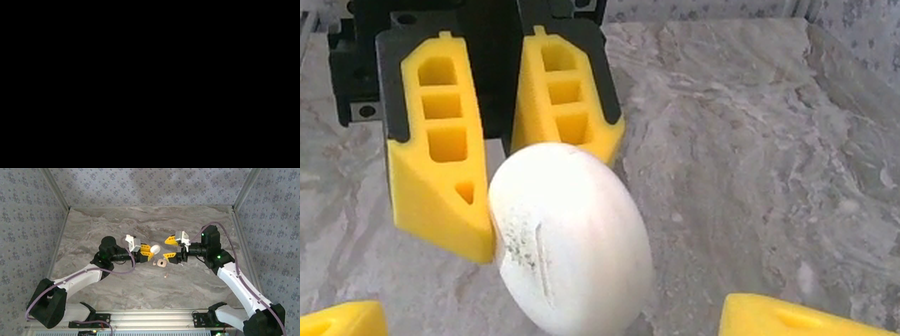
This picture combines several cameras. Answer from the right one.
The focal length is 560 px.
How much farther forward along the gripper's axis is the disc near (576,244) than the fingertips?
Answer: Approx. 2.4cm.
